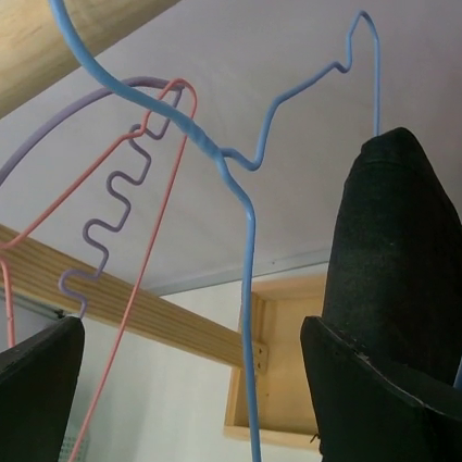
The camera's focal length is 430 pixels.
If we only count the gripper's forward direction, how far is the round wooden rod from the fingertips in centimeters? Format: JSON Answer: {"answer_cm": 5.4}
If the gripper were to line up with the round wooden rod, would it shift left or right? Format: JSON Answer: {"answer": "left"}
